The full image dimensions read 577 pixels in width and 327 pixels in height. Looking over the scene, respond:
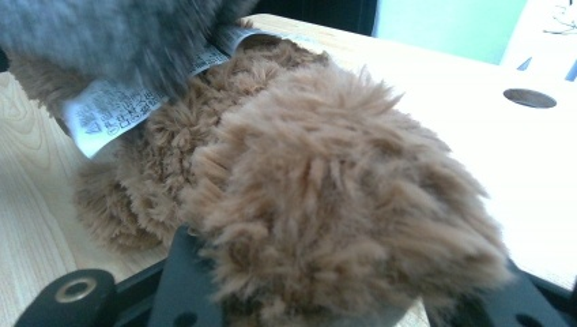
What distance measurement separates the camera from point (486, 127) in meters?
0.283

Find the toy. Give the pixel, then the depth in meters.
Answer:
[340,225], 0.061 meters

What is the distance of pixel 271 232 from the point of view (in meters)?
0.064

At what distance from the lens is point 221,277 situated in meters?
0.063

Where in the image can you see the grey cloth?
(116, 34)

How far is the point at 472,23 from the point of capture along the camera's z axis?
1.401 metres

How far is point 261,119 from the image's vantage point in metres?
0.075

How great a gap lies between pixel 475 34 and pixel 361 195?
5.719 feet

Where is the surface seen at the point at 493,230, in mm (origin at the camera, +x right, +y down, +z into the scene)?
(43, 14, 62)

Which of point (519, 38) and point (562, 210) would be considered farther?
point (519, 38)

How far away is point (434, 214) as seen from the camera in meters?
0.061

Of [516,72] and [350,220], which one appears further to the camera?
[516,72]

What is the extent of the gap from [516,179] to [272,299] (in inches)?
9.55

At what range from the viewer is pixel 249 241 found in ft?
0.210

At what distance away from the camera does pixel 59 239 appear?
0.191m

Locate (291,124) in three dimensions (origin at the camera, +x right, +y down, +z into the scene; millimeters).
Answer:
(1, -9, 73)

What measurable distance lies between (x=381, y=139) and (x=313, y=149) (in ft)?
0.052

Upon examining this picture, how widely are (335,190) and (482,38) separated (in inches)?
68.73

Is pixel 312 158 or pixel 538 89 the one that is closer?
pixel 312 158

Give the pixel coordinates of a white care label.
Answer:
(112, 113)
